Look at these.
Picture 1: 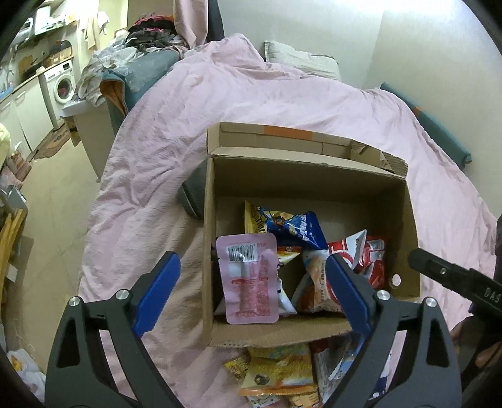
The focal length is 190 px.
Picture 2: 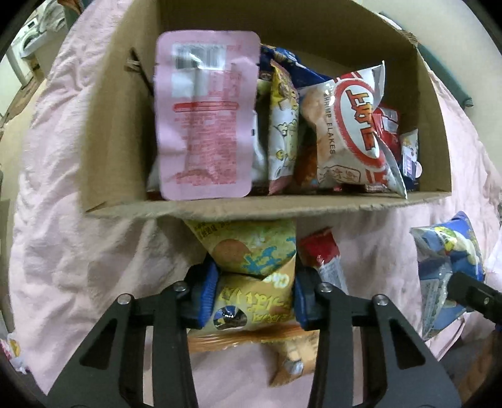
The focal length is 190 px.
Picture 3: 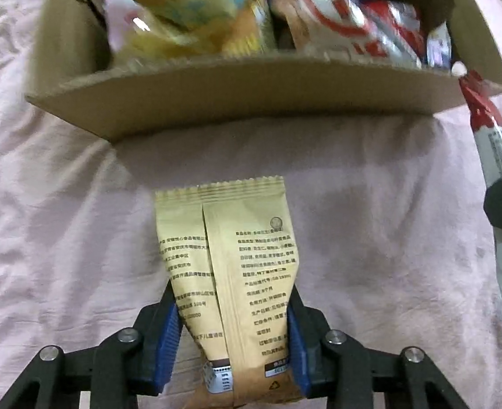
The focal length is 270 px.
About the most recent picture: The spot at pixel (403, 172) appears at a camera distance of 17.3 centimetres.
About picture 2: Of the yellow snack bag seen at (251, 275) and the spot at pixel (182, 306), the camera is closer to the spot at pixel (182, 306).
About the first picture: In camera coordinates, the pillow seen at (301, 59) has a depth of 113.0 centimetres.
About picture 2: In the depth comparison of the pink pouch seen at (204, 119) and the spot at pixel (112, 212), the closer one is the spot at pixel (112, 212).
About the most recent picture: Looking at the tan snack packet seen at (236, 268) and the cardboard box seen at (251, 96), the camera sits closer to the tan snack packet.
